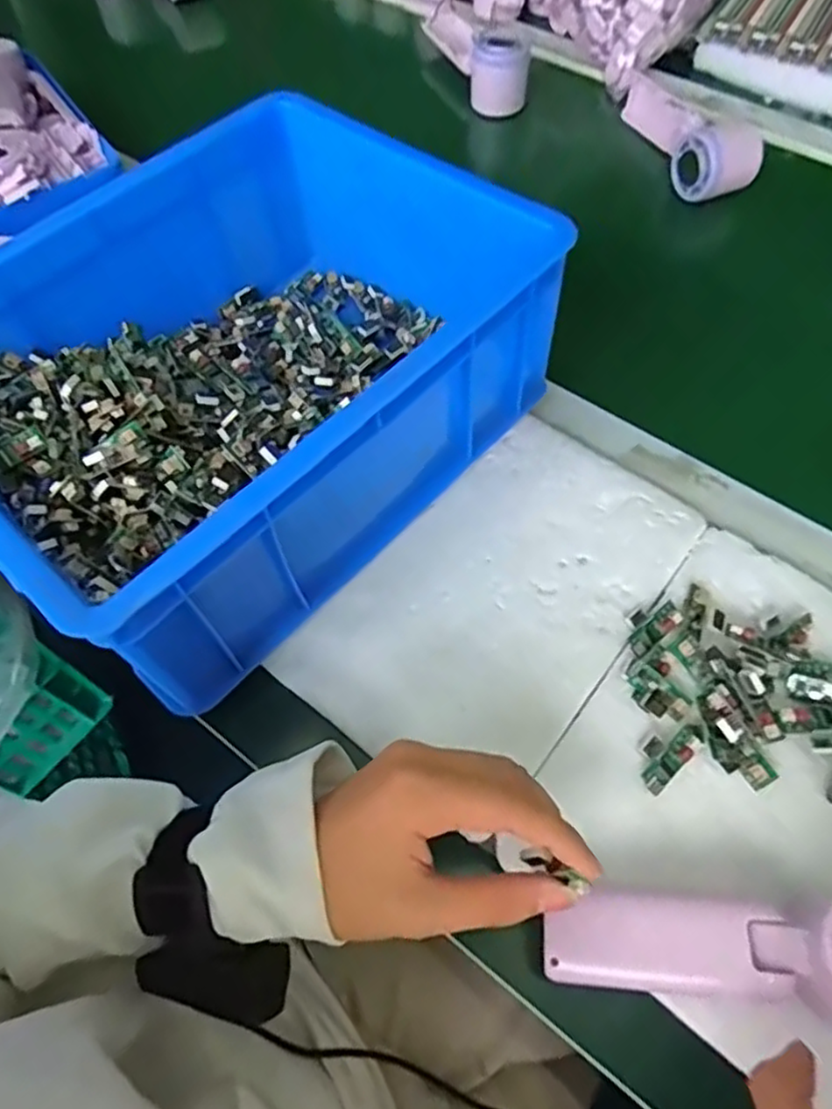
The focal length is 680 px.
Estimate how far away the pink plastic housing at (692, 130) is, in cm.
62.9
